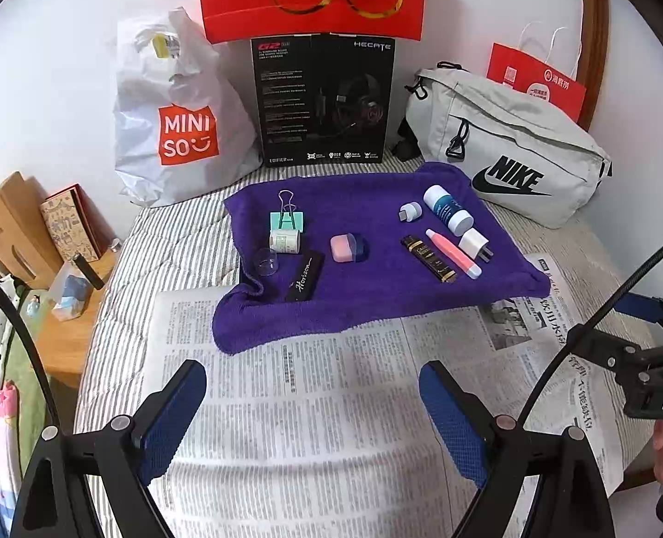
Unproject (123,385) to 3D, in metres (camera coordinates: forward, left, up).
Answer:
(0.218, 0.216, -0.120)

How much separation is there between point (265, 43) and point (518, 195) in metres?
0.449

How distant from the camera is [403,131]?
516 mm

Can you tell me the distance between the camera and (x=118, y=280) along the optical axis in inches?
12.07

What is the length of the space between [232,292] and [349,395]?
14.2 centimetres

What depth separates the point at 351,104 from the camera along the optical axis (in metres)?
0.393

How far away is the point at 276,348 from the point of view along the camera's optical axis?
10.22 inches

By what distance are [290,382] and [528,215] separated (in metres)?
0.460

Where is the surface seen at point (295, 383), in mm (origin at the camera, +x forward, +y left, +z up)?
(239, 31, -102)

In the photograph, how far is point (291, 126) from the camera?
41.2 cm

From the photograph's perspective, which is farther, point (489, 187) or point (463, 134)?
point (489, 187)

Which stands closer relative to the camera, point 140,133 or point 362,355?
point 362,355

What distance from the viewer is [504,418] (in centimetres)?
6.8

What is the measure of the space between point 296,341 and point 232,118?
0.308 metres

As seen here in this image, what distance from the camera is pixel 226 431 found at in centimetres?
20.3

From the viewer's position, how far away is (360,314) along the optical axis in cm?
26.6

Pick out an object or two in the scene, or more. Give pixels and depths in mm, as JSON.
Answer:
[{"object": "purple towel", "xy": [364, 297], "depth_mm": 258}, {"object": "newspaper", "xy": [317, 426], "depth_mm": 210}]

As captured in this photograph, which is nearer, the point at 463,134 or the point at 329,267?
the point at 329,267
